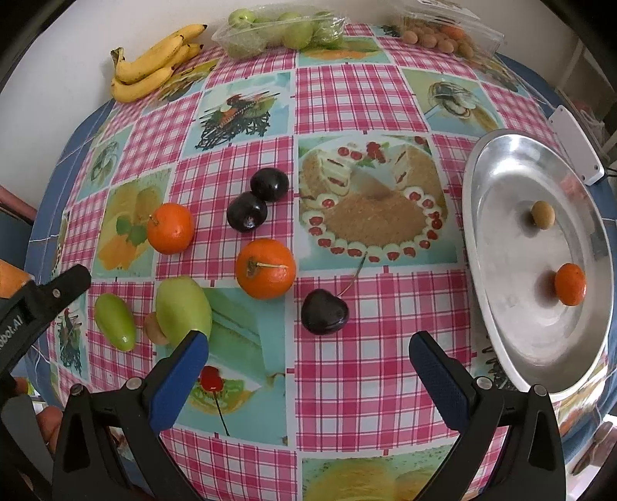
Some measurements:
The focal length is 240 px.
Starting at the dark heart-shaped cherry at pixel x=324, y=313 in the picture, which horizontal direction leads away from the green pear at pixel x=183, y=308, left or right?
Right
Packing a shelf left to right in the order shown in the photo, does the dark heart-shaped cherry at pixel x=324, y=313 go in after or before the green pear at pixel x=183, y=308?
After
